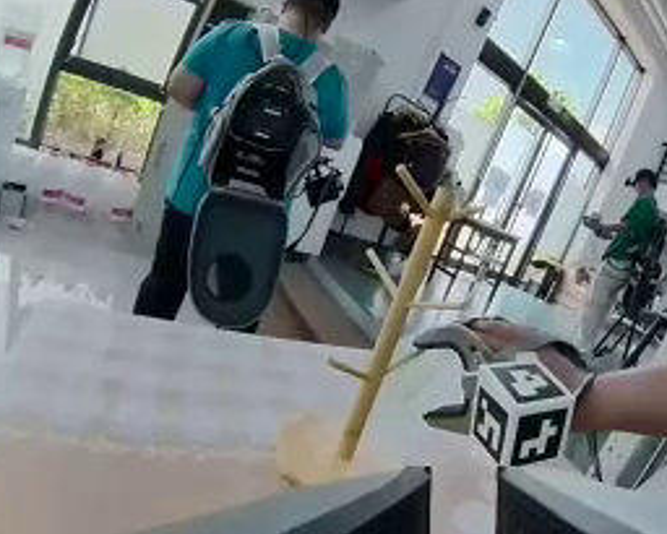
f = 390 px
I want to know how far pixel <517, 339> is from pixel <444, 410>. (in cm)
12 centimeters
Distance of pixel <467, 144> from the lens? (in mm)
4187 millimeters
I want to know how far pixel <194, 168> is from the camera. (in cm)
138 centimeters
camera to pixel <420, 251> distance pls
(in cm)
39 centimeters
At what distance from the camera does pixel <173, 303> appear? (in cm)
160 centimeters
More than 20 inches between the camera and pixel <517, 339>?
No
